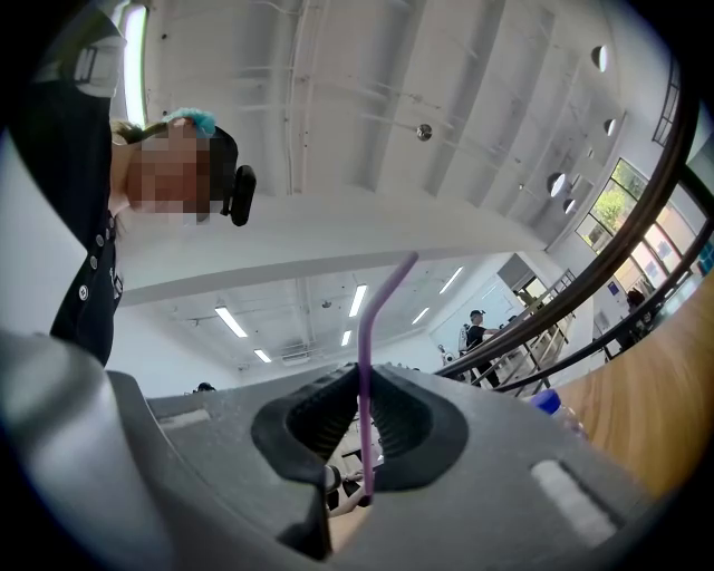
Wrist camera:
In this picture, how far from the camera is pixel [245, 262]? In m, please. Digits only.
1.316
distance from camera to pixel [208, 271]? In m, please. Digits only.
1.177
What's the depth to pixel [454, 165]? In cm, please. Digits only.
274.5
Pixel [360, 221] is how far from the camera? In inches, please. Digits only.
79.9
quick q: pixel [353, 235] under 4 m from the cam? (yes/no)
yes
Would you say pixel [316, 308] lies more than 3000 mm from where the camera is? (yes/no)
yes
